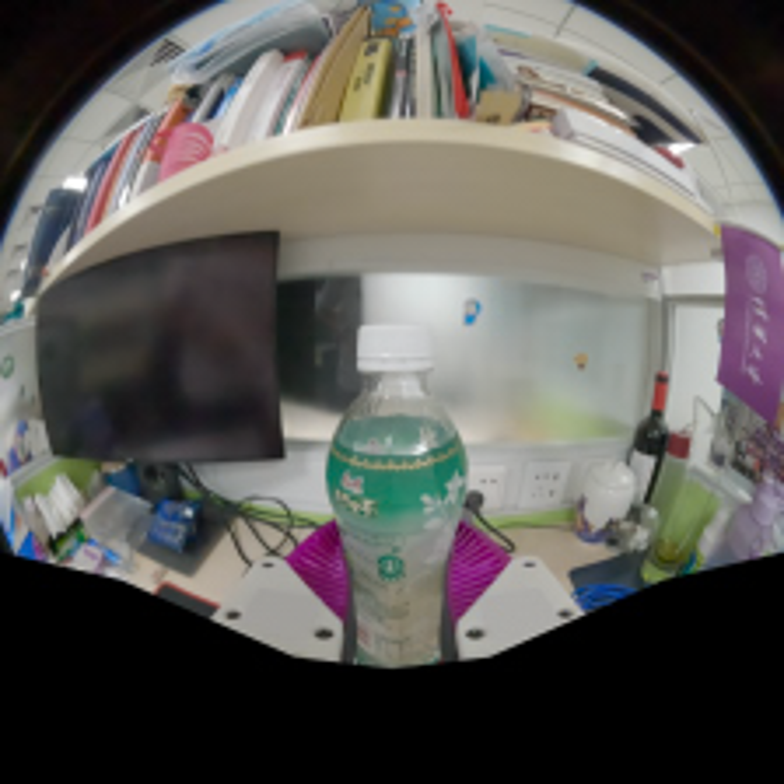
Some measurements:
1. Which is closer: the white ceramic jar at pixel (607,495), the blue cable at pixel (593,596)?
the blue cable
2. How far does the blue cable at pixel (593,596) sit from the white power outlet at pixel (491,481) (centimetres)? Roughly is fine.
roughly 25 centimeters
